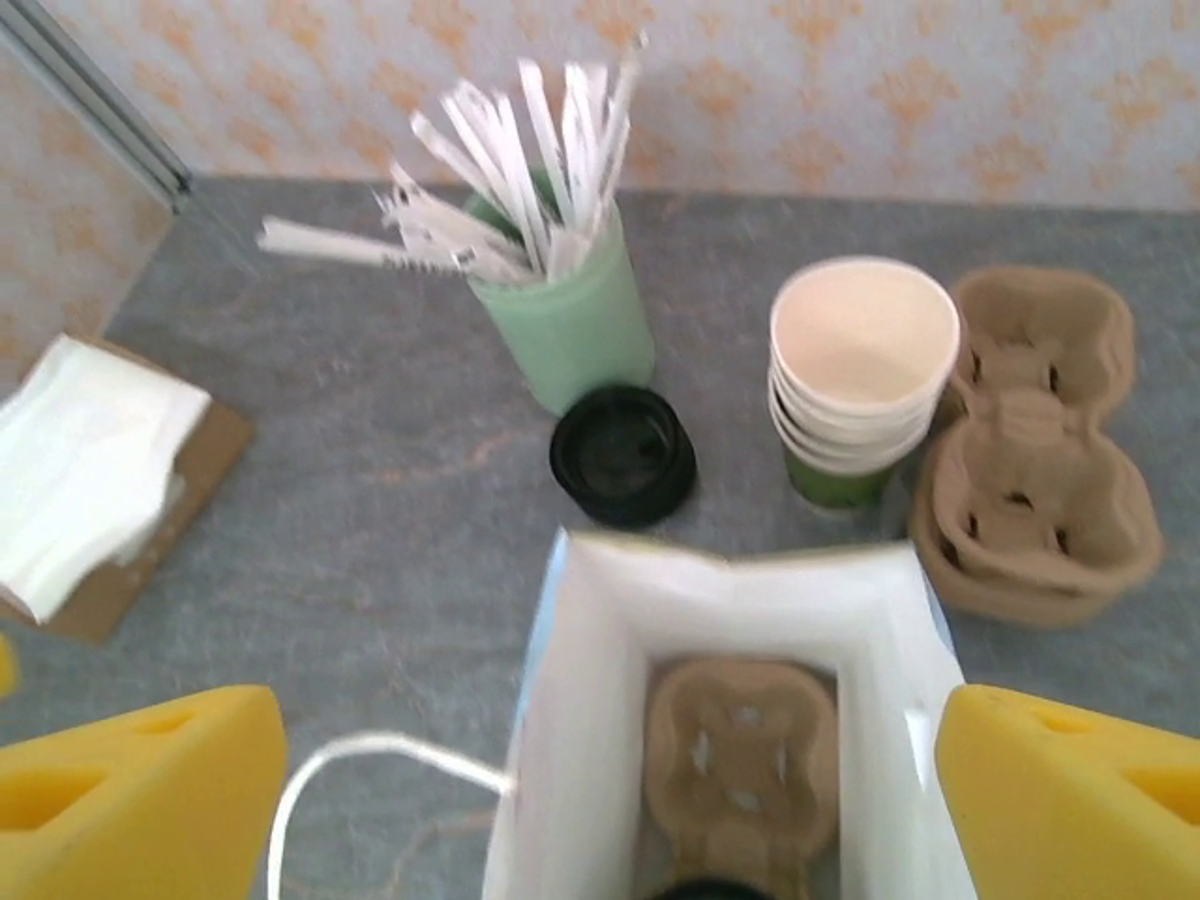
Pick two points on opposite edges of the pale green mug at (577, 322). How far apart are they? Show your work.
Real size ≈ 9.7 cm
Opposite edges: (512, 355), (638, 292)
Size in pixels = sqrt((638 - 512)^2 + (355 - 292)^2) = 141 px
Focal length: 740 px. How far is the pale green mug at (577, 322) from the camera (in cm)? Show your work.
Distance = focal length * real size / size in pixels = 740 * 9.7 / 141 = 50.9 cm
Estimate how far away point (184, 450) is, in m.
0.57
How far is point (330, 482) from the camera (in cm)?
59.0
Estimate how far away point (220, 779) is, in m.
0.08
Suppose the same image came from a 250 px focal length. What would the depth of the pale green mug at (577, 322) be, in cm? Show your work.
Distance = focal length * real size / size in pixels = 250 * 9.7 / 141 = 17.2 cm
